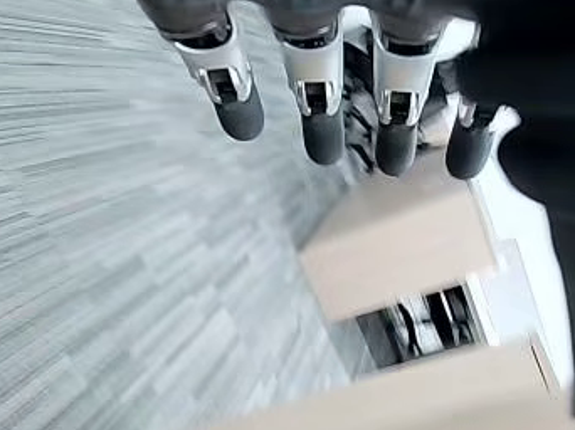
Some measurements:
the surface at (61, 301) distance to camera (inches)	42.1
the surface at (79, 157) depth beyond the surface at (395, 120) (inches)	43.7
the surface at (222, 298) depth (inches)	61.9
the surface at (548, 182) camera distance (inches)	2.4
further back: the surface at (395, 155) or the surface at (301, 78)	surface at (395, 155)
